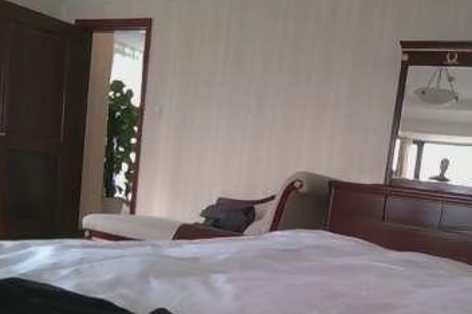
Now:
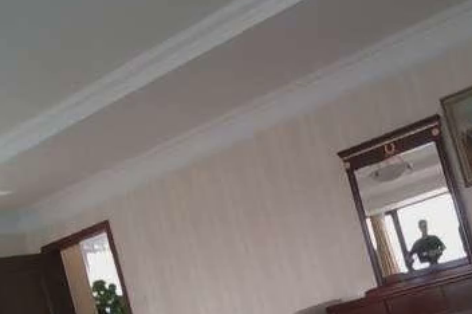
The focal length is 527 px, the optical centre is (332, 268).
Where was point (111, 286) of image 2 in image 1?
[129, 92]
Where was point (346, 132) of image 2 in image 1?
[418, 25]
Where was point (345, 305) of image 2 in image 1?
[347, 185]
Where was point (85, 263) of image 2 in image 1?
[113, 55]
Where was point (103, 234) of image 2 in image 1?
[142, 31]
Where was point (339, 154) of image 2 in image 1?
[402, 44]
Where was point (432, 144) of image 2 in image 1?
out of view
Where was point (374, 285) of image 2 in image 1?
[381, 181]
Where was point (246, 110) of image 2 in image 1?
out of view
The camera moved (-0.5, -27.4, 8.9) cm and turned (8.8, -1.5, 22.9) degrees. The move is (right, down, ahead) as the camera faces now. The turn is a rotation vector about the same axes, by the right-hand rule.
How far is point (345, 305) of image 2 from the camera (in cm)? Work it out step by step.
Match in image 1: (347, 185)
Lens distortion: small
With the camera's turn undone = (347, 185) rotated by (-8.8, 1.5, -22.9) degrees = (343, 262)
Disparity in y = 262 - 305 = -43 px
Pixels from centre = 262 - 268 = -6 px
Depth = (focal length * move down - pixels from centre * move ahead) / disparity = (527 * (-27.4) - (-6) * 8.9) / (-43) = (-14439.8 - (-53.4)) / (-43) = -14386.4 / (-43) = 334.6 cm
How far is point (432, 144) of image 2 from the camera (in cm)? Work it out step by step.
Match in image 1: out of view, so can't triangulate
Estimated depth: about 345.4 cm
